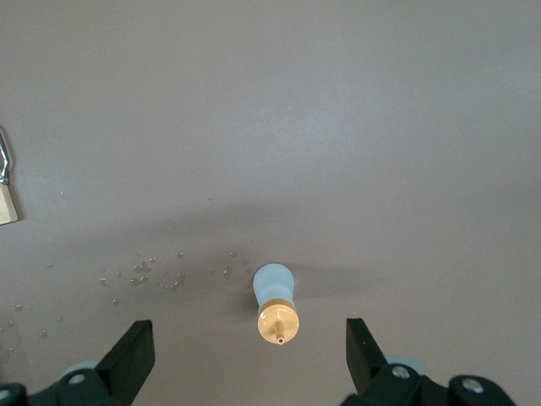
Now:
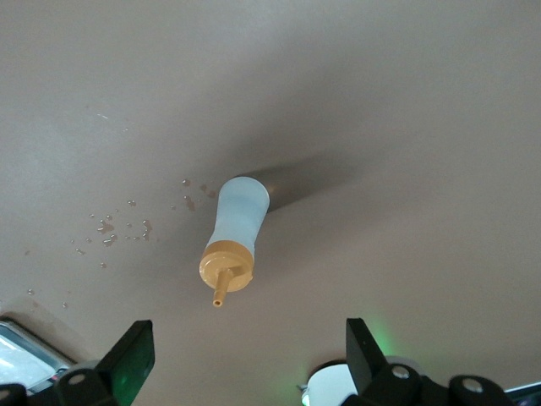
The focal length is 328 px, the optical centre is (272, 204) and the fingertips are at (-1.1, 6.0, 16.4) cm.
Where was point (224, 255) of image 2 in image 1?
[285, 309]
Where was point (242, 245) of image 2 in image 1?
[293, 307]
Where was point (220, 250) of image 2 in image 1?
[283, 304]
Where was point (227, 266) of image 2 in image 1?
[284, 318]
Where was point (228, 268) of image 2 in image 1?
[283, 320]
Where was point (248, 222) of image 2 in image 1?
[288, 296]
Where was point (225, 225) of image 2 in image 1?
[278, 291]
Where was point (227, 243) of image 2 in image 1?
[286, 301]
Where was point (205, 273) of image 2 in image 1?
[265, 319]
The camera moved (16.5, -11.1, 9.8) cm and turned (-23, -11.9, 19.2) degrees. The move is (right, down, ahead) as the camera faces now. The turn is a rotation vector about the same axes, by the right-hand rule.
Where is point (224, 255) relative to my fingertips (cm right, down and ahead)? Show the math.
Match in image 1: (285, 309)
Lens distortion: small
With the camera's turn undone = (285, 309) rotated by (23, 11.9, -19.2) degrees = (365, 156)
Parallax in x = 365 − 224 = 141 px
Pixels from centre = 365 − 272 = 93 px
Depth = (focal length × move right − pixels from centre × move ahead) / parallax = (328 × 16.5 − 93 × 9.8) / 141 = (5412 − 911.4) / 141 = 4500.6 / 141 = 31.9 cm
Right of the camera = (x − centre x) × depth / focal length = (224 − 272) × 31.9 / 328 = -4.7 cm
Down from the camera = (y − centre y) × depth / focal length = (255 − 204) × 31.9 / 328 = 5.0 cm
Offset = (right, down, depth) − fingertips = (-4.7, 5.0, 31.9) − (-1.1, 6.0, 16.4) = (-3.6, -1.0, 15.5) cm
Between the fingers? no
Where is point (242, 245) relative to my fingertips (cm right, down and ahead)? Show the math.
Match in image 1: (293, 307)
Lens distortion: small
With the camera's turn undone = (293, 307) rotated by (23, 11.9, -19.2) degrees = (372, 151)
Parallax in x = 372 − 242 = 130 px
Pixels from centre = 372 − 272 = 100 px
Depth = (focal length × move right − pixels from centre × move ahead) / parallax = (328 × 16.5 − 100 × 9.8) / 130 = (5412 − 980) / 130 = 4432 / 130 = 34.1 cm
Right of the camera = (x − centre x) × depth / focal length = (242 − 272) × 34.1 / 328 = -3.1 cm
Down from the camera = (y − centre y) × depth / focal length = (245 − 204) × 34.1 / 328 = 4.3 cm
Offset = (right, down, depth) − fingertips = (-3.1, 4.3, 34.1) − (-1.1, 6.0, 16.4) = (-2.0, -1.7, 17.7) cm
Between the fingers? no
